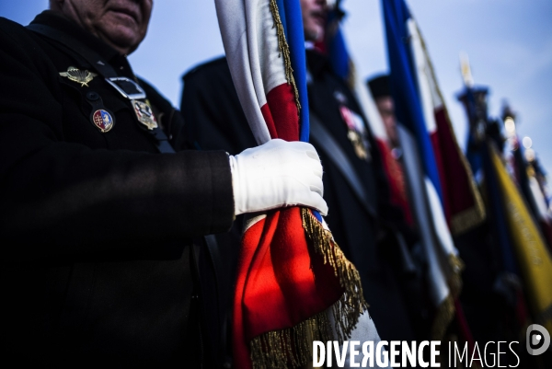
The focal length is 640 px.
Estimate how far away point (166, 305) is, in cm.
77.0
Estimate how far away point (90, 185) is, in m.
0.658
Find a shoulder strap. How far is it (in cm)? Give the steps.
Location: (339, 161)
Endpoints: (309, 113), (376, 218)
Size in pixels = √((376 − 309)² + (218 − 113)²) = 125 px
True size ≈ 24.7 cm
Depth = focal length × true size / size in pixels = 640 × 24.7 / 125 = 126.5 cm
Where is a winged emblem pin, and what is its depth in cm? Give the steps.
Location: (78, 75)
Endpoints: (60, 72), (92, 78)
Size in pixels = √((92 − 60)² + (78 − 72)²) = 33 px
True size ≈ 4.2 cm
Depth = focal length × true size / size in pixels = 640 × 4.2 / 33 = 81.5 cm
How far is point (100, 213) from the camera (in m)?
0.656
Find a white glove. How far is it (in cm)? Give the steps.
Location: (277, 178)
Endpoints: (232, 179), (321, 175)
Size in pixels = √((321 − 232)² + (179 − 175)²) = 89 px
True size ≈ 9.9 cm
Depth = focal length × true size / size in pixels = 640 × 9.9 / 89 = 71.2 cm
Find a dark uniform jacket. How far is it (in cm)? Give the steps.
Location: (344, 205)
Endpoints: (214, 62), (419, 296)
Size in pixels = √((419 − 214)² + (296 − 62)²) = 311 px
True size ≈ 58.1 cm
Depth = focal length × true size / size in pixels = 640 × 58.1 / 311 = 119.6 cm
